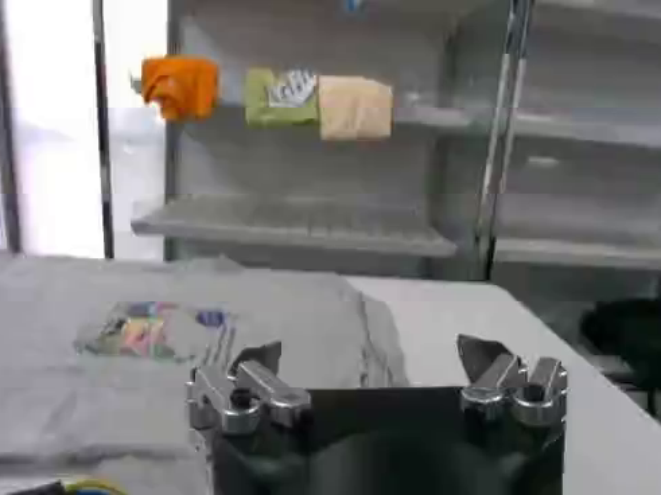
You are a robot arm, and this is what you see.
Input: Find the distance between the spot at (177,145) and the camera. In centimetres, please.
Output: 155.2 centimetres
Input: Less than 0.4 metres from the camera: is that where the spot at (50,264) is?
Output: no
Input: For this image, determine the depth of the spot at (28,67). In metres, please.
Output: 1.724 metres
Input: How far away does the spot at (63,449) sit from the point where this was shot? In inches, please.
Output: 12.1 inches
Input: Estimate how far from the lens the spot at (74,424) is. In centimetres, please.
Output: 33.7 centimetres
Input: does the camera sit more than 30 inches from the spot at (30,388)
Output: no
